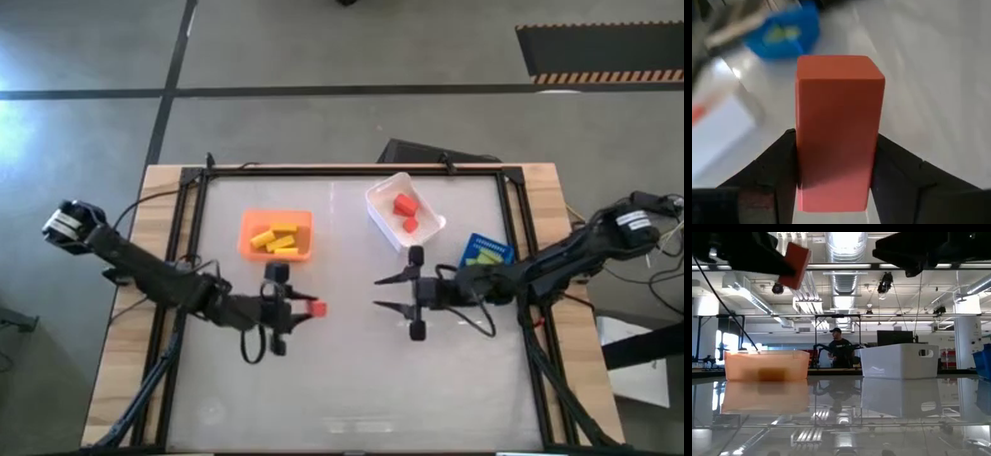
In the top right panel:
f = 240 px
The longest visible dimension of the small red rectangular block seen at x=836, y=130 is 6.4 centimeters.
